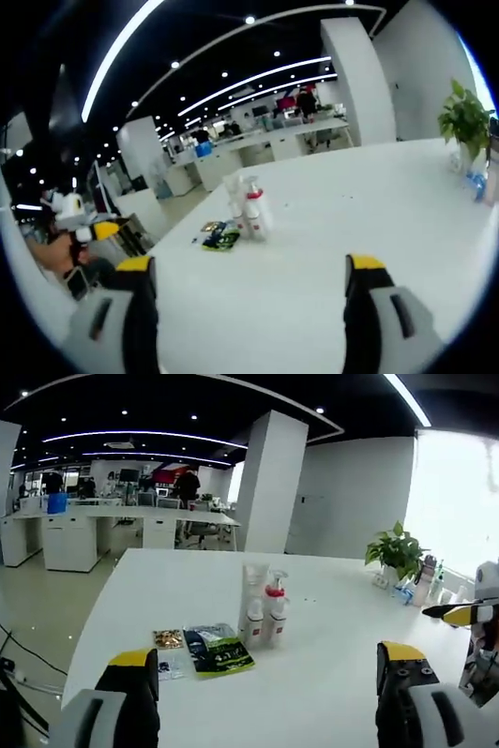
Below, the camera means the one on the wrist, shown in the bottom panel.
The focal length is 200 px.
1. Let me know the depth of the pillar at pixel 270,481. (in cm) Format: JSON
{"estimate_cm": 264.7}
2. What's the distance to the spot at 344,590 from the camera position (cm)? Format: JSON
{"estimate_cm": 79.6}
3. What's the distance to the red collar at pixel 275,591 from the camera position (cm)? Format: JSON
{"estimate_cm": 41.4}
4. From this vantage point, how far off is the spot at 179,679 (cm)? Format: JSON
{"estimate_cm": 29.0}
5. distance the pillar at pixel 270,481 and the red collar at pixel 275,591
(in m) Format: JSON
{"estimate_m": 2.545}
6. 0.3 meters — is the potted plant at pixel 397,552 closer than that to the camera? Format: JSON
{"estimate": false}
